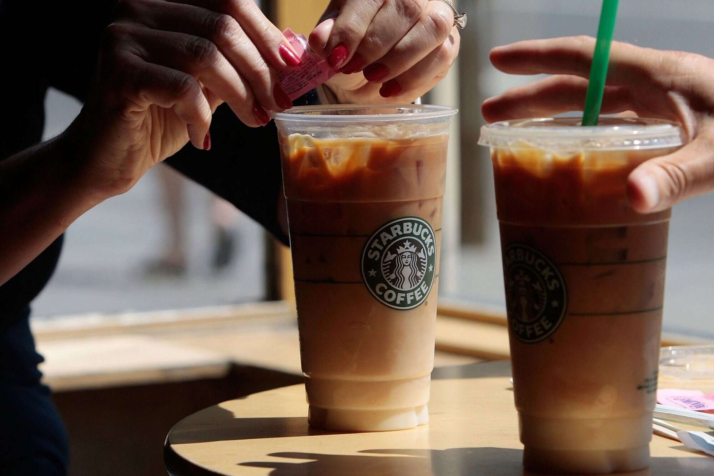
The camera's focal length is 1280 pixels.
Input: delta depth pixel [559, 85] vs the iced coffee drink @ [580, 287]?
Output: 11.0 cm
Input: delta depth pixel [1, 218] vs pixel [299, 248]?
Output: 11.5 cm
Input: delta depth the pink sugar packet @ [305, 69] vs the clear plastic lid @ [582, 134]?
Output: 15.7 cm
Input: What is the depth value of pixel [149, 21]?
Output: 77.4 cm
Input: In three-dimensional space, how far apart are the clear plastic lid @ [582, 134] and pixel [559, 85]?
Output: 12.2 cm
